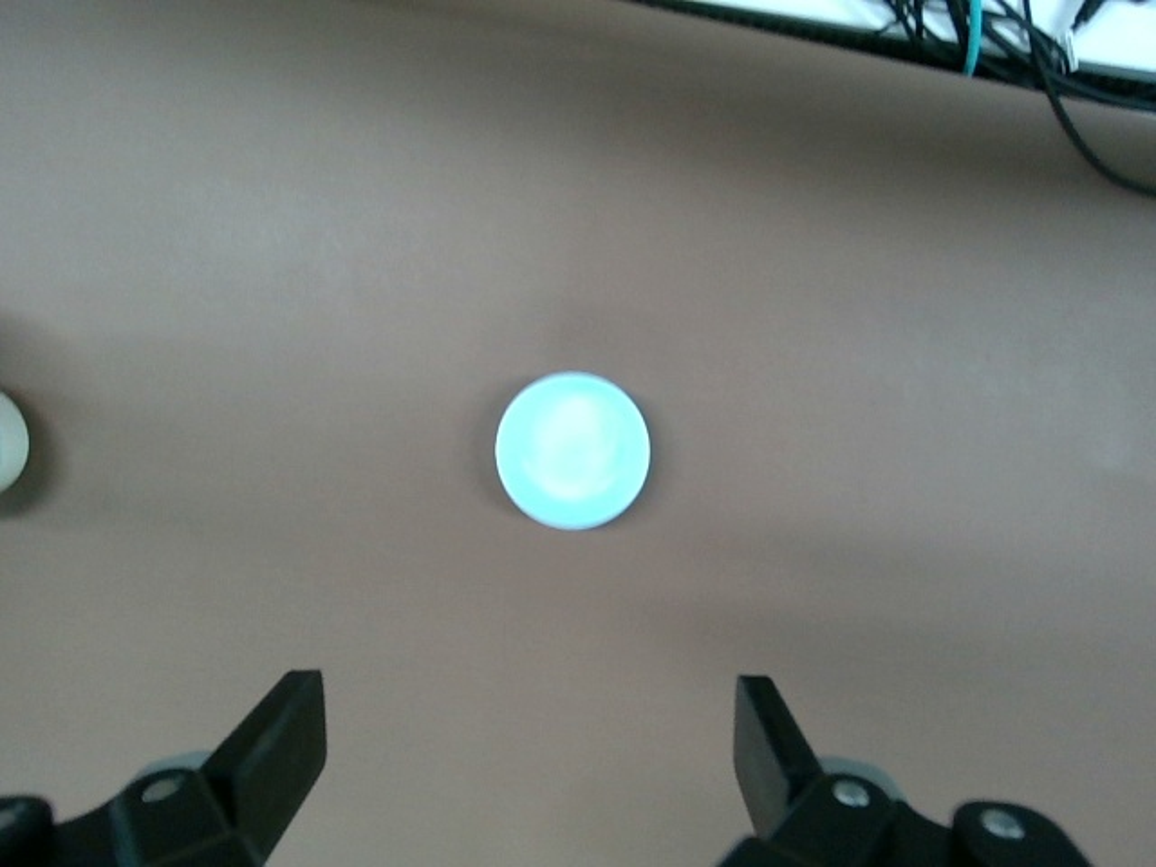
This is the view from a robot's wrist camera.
(1) Would a gripper entering from the right border of the photo reach the white bowl at [9, 443] sooner than one entering from the left border?
Solution: no
(2) For a grab at the centre of this view, which way would the grab be too far relative to the white bowl at [9, 443], right or left?
Solution: right
